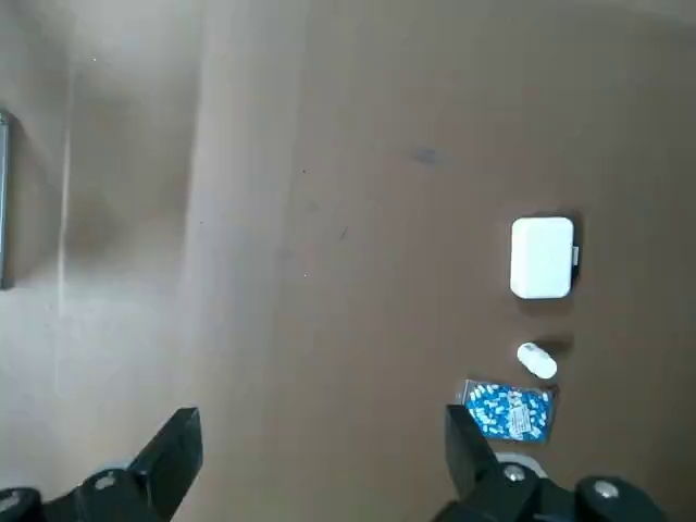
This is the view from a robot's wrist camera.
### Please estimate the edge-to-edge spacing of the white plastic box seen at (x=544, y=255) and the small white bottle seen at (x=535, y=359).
72 mm.

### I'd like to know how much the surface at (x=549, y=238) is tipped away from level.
4°.

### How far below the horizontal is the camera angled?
81°.

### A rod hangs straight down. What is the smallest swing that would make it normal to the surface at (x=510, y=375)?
0°.

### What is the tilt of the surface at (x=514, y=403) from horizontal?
5°.

